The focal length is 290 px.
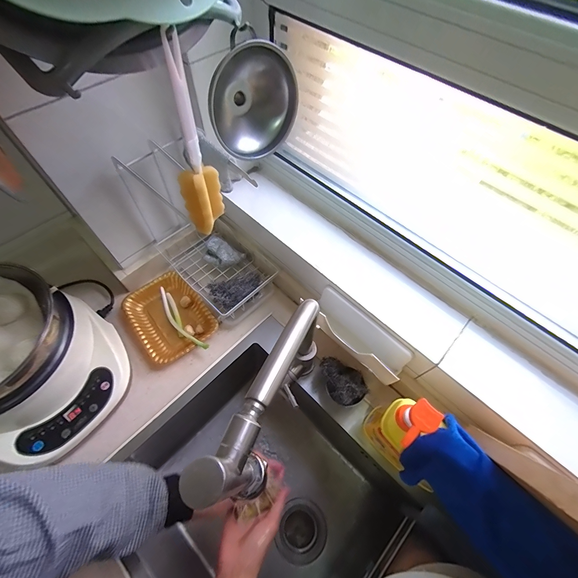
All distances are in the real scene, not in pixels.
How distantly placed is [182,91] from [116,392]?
0.488 metres

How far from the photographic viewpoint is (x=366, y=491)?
0.645m

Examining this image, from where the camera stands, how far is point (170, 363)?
591 mm

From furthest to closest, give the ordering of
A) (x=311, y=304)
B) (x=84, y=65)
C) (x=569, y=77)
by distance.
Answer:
(x=569, y=77)
(x=311, y=304)
(x=84, y=65)

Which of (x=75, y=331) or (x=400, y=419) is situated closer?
(x=400, y=419)

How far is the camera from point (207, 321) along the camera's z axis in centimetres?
61.6

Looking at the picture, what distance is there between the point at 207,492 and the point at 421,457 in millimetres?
287

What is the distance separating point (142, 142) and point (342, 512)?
86.8cm

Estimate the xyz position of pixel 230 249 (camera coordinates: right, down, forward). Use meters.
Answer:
(-0.130, -0.088, 0.659)

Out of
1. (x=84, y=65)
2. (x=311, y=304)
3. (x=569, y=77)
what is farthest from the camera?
(x=569, y=77)

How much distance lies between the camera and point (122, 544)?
36.3 cm

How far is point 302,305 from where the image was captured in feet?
1.097

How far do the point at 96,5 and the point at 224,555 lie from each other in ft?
1.919

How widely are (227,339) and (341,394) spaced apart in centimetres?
25.4

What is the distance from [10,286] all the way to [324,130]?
29.77 inches

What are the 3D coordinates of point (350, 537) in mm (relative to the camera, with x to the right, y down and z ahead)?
(128, 519, 614)

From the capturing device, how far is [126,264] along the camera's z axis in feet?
2.090

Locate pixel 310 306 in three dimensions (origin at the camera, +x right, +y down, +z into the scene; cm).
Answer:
(2.5, 2.0, 33.7)

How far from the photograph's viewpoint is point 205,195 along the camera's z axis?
355 mm

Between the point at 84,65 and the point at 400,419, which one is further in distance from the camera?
the point at 400,419

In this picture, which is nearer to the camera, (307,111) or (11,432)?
(11,432)

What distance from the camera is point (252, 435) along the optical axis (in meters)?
0.236

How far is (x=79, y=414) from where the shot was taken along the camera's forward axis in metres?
0.496
